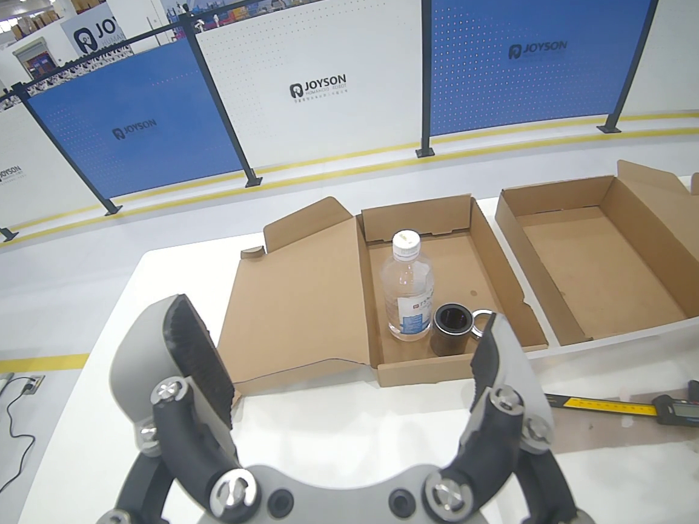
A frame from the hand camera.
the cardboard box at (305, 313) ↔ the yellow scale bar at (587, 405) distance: 39.4 centimetres
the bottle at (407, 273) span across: 6.1 centimetres
